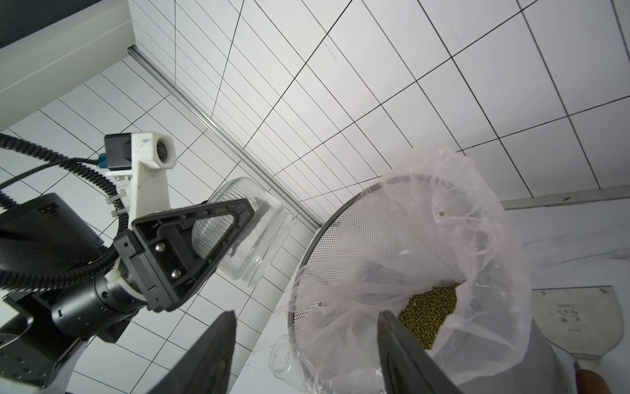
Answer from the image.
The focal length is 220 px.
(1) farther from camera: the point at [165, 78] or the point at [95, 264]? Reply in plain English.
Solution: Looking at the point at [165, 78] and the point at [95, 264], the one further back is the point at [165, 78].
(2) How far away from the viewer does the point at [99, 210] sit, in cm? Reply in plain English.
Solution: The point at [99, 210] has a depth from the camera of 66.5 cm.
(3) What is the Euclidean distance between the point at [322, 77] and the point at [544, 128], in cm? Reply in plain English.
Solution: Straight-line distance, the point at [322, 77] to the point at [544, 128]: 38.4 cm.
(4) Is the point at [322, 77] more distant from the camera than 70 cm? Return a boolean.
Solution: False
